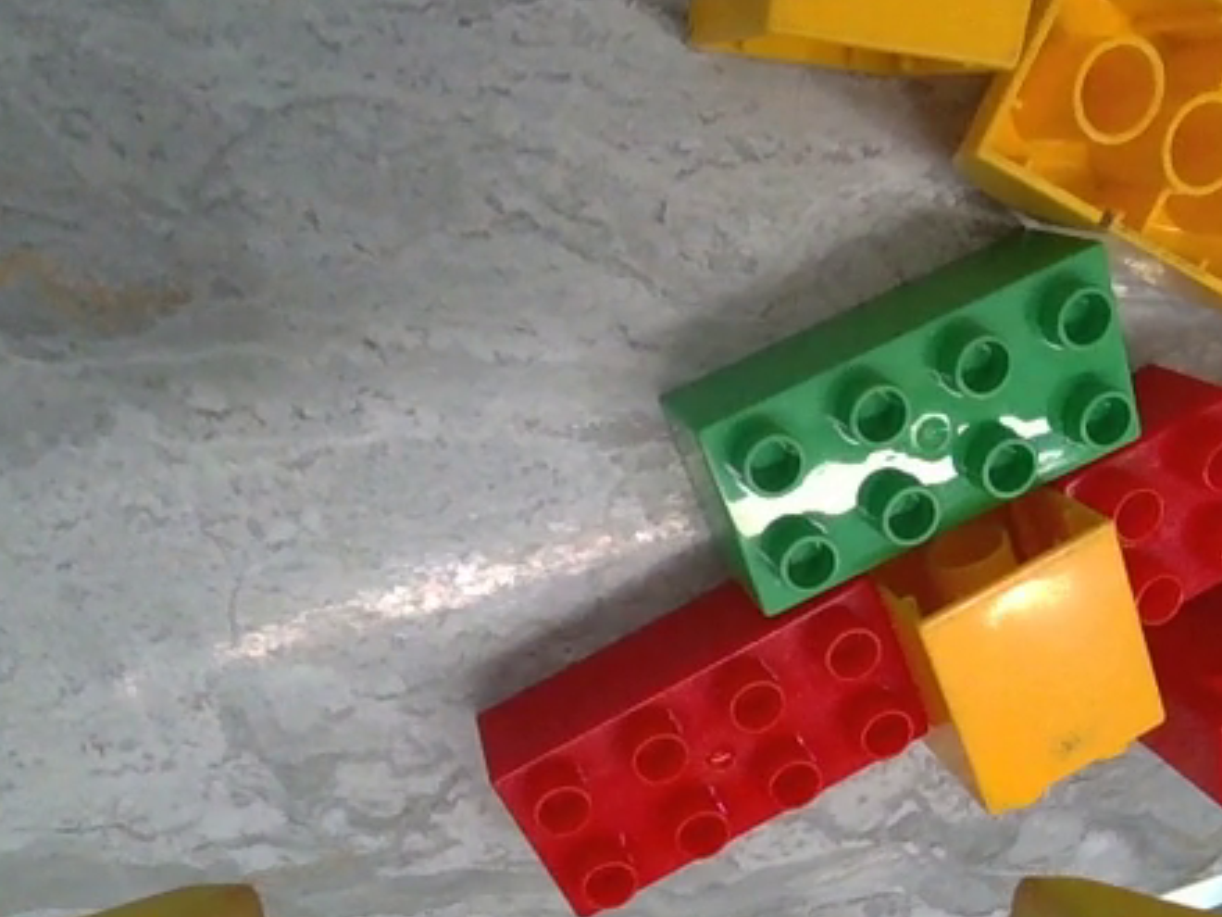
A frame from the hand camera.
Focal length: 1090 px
> For a grab at the centre of this view, which way would the grab be too far relative to the orange-yellow brick @ (1012, 607), right or left?
Left.
> If you slide a sheet of paper down over the printed photo from its top edge, which of the orange-yellow brick @ (1012, 607) or the green brick @ (884, 426) gets hidden first?
The green brick.
